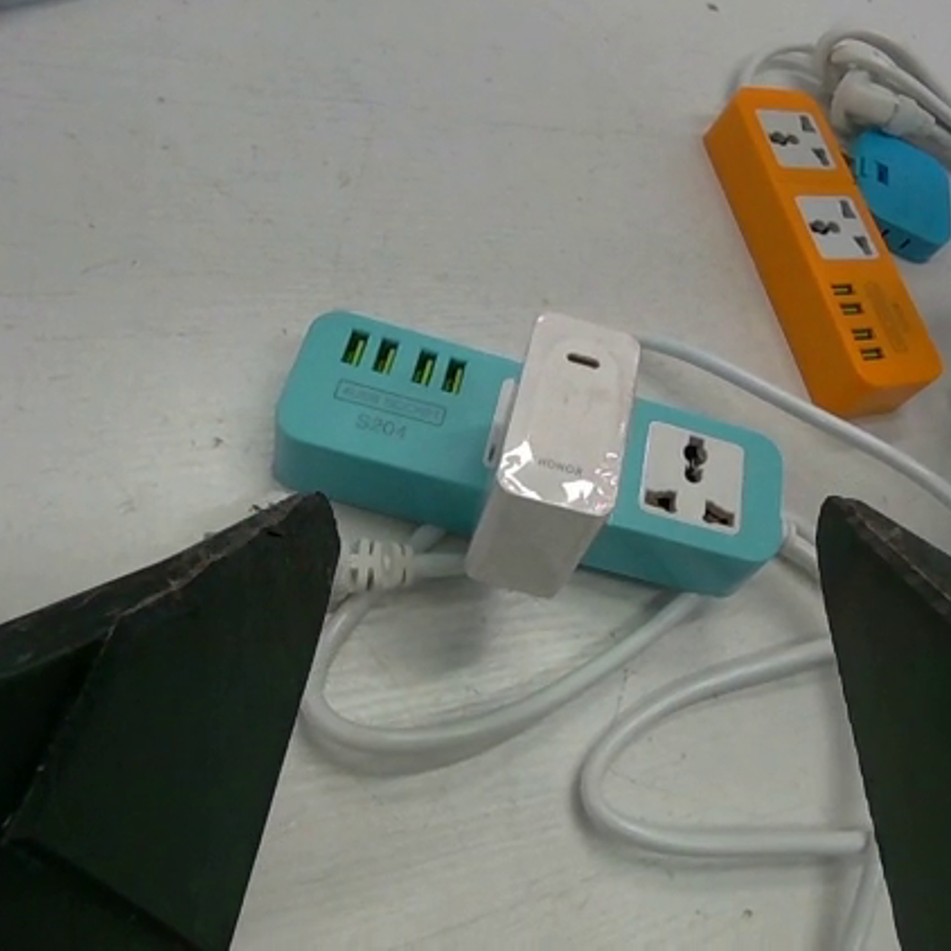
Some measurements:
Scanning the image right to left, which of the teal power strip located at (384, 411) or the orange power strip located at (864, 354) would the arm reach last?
The teal power strip.
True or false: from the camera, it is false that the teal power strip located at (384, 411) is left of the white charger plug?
False.
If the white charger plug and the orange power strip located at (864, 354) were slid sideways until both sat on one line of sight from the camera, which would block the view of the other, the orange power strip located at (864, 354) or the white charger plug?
The white charger plug.
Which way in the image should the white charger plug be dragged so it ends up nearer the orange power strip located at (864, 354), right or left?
Right.
